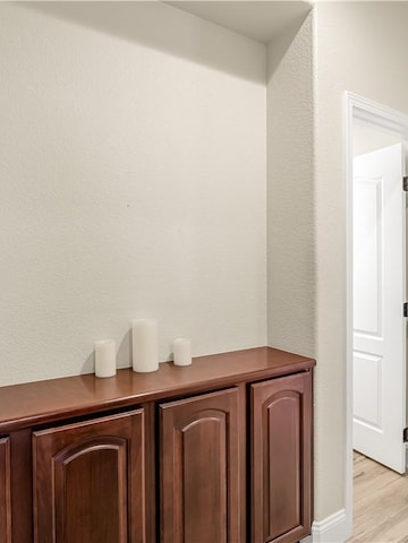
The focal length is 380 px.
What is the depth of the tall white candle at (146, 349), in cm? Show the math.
Opposite edges: (143, 318), (145, 373)
Physical span ≈ 23.0 cm
Apparent span = √((145 - 143)² + (373 - 318)²) = 55 px
Distance from the camera = focal length · physical span / apparent span = 380 · 23.0 / 55 = 158.9 cm
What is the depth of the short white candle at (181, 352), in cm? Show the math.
Opposite edges: (181, 337), (181, 366)
Physical span ≈ 12.8 cm
Apparent span = 366 - 337 = 29 px
Distance from the camera = focal length · physical span / apparent span = 380 · 12.8 / 29 = 167.7 cm
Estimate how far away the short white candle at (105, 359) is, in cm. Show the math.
Opposite edges: (105, 339), (105, 378)
Physical span ≈ 15.5 cm
Apparent span = 378 - 339 = 39 px
Distance from the camera = focal length · physical span / apparent span = 380 · 15.5 / 39 = 151.0 cm
